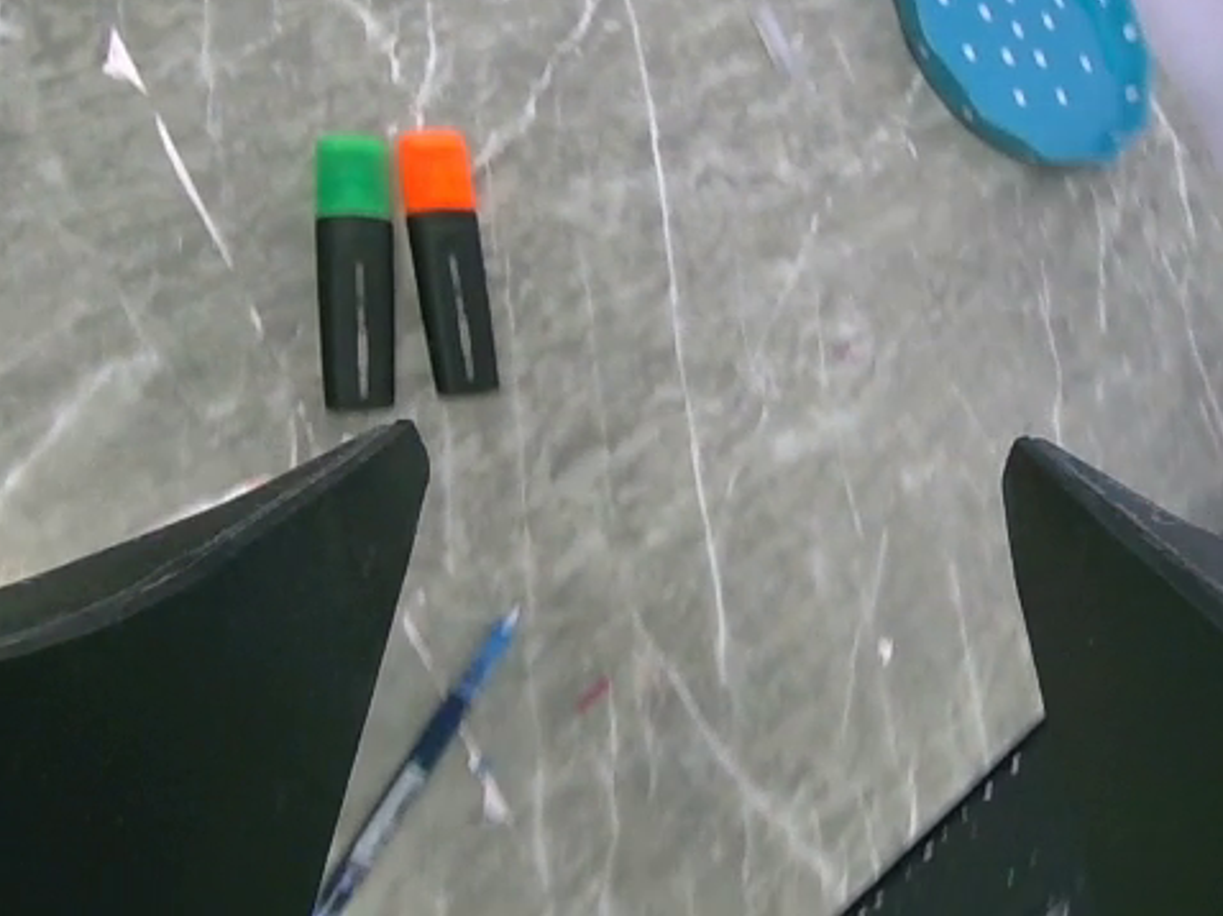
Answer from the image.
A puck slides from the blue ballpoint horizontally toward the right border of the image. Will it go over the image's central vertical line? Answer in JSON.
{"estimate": "yes"}
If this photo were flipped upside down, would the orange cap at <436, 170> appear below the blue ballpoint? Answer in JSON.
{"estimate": "yes"}
